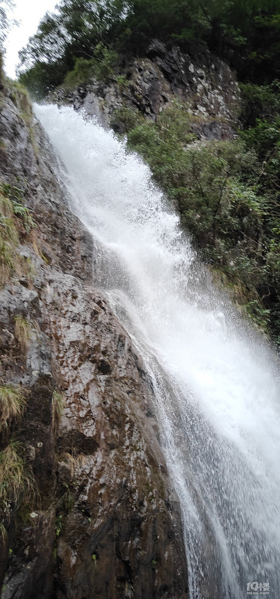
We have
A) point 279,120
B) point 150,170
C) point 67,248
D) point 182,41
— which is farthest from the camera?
point 182,41

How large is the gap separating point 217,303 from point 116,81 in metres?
9.15

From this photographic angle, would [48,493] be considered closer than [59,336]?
Yes

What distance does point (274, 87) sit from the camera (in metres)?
14.3

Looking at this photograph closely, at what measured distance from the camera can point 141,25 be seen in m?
12.8

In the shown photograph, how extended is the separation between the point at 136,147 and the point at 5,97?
439 centimetres

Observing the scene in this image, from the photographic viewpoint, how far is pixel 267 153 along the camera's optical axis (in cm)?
1070

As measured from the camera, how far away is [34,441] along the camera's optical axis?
8.19ft

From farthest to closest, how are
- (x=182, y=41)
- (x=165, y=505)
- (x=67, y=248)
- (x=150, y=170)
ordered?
1. (x=182, y=41)
2. (x=150, y=170)
3. (x=67, y=248)
4. (x=165, y=505)

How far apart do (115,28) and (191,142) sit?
674cm

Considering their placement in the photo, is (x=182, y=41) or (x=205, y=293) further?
(x=182, y=41)

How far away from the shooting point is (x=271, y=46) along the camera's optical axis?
596 inches

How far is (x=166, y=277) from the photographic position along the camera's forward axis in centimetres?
731

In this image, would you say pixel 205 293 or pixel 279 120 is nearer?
pixel 205 293

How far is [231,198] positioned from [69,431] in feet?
26.3

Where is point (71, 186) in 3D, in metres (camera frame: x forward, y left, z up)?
(7.99, 1.65, 2.73)

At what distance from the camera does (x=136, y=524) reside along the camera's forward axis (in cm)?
292

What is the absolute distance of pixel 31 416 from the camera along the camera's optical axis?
2.54 metres

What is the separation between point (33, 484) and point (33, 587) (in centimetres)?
62

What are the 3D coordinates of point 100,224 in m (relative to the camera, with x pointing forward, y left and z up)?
(7.58, 0.90, 1.72)

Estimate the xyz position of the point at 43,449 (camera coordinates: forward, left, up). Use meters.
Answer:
(2.54, 0.74, -1.15)

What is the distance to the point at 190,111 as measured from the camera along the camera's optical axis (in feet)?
41.8

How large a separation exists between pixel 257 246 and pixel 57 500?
8.48 metres
